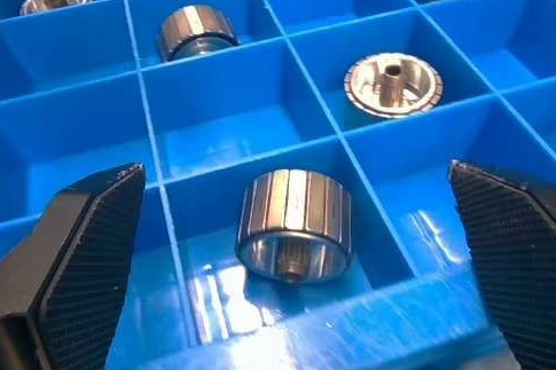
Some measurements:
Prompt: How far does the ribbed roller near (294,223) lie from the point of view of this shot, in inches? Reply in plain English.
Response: The estimated depth of the ribbed roller near (294,223) from the camera is 4.9 in.

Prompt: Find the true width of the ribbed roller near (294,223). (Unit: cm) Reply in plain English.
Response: For the ribbed roller near (294,223), the width is 3.3 cm.

